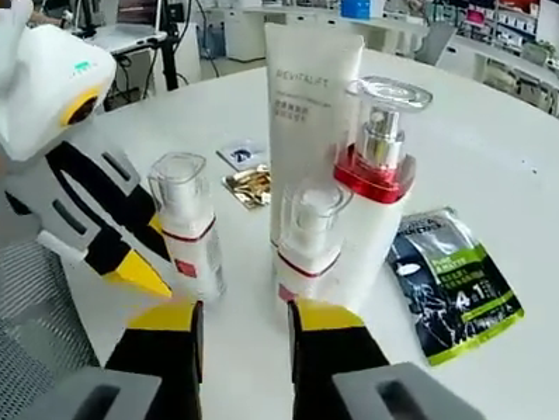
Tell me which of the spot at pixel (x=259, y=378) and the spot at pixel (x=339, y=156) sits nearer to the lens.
the spot at pixel (x=339, y=156)
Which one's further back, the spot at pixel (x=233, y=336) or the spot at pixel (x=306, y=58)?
The more distant is the spot at pixel (x=233, y=336).
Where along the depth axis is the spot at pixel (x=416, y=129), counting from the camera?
Somewhere near 458 millimeters.
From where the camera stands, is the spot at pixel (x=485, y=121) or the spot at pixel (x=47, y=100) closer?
It's the spot at pixel (x=47, y=100).
